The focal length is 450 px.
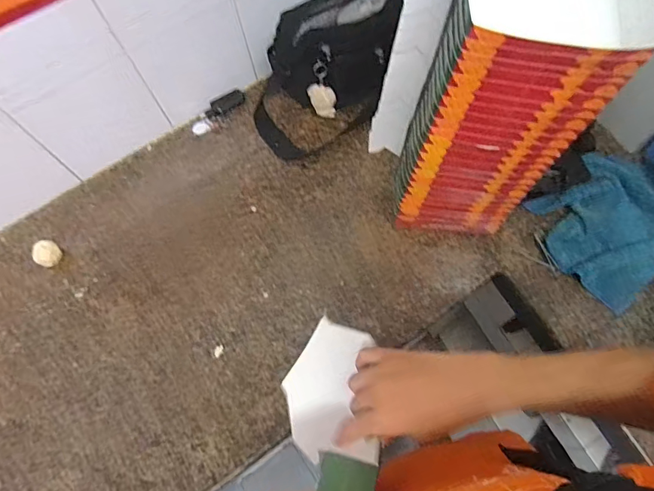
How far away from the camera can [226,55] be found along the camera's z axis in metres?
0.871

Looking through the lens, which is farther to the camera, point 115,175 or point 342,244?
point 115,175

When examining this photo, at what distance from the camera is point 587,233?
75.1 cm

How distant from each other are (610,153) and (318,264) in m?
0.570

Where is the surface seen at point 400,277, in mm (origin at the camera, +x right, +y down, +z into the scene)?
(128, 55, 765)

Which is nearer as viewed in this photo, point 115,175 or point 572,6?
point 572,6

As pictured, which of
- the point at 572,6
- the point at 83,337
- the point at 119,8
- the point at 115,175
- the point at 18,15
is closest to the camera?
the point at 572,6

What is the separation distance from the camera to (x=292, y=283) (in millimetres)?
781

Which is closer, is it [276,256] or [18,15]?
[18,15]

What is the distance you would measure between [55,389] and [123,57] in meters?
0.548

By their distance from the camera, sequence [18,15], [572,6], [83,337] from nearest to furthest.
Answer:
1. [572,6]
2. [18,15]
3. [83,337]

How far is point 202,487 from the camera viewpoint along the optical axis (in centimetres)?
66.9

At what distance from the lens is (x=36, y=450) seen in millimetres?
713

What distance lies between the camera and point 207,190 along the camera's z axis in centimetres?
86.2

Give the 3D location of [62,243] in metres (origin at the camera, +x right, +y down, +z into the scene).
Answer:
(-0.481, -0.004, 0.842)

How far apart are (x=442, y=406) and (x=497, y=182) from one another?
0.354 m

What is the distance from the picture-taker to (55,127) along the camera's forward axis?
31.16 inches

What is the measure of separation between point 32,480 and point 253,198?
559mm

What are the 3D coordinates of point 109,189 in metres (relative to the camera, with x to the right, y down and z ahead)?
(-0.418, -0.107, 0.885)

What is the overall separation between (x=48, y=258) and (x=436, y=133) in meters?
0.684

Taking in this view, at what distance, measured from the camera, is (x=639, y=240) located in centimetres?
73.9

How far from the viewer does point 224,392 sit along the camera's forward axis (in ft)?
2.362

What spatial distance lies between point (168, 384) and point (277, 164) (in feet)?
1.433
